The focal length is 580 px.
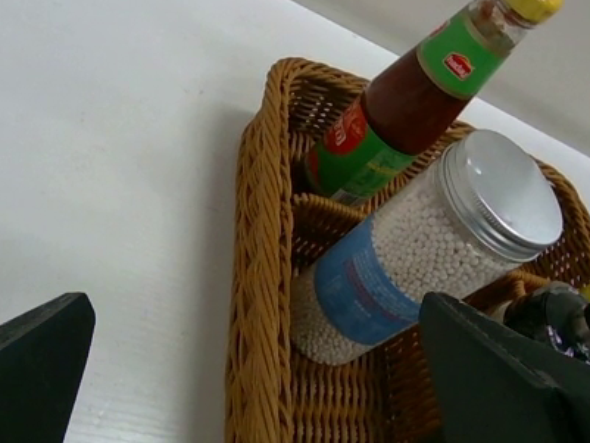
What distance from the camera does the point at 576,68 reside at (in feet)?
2.070

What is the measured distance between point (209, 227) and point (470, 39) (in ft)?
0.588

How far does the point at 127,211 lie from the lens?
1.075ft

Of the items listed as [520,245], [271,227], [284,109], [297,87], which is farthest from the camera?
[297,87]

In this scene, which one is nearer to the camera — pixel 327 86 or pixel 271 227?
pixel 271 227

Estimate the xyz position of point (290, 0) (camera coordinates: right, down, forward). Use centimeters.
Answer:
(-0.5, -20.6, 54.1)

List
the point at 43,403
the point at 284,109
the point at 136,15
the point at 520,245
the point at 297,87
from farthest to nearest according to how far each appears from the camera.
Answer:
the point at 136,15 > the point at 297,87 > the point at 284,109 > the point at 520,245 > the point at 43,403

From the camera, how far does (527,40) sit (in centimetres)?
60.4

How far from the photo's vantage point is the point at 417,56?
31.2 cm

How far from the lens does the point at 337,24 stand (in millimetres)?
564

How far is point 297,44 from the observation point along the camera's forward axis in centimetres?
50.9

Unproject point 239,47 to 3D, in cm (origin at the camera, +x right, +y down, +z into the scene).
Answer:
(-4.5, -13.9, 46.4)

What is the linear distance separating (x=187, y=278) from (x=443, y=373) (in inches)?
8.54

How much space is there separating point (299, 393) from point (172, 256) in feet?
0.346

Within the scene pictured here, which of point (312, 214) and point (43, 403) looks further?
point (312, 214)

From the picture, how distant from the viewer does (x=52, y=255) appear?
0.954 ft

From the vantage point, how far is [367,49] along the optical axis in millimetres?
568

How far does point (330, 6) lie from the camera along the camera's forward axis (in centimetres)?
56.9

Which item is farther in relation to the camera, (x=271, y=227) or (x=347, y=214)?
(x=347, y=214)

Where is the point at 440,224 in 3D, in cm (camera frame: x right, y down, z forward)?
(6.0, 0.1, 23.9)

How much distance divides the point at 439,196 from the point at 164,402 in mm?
165

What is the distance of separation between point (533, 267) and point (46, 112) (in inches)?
15.36
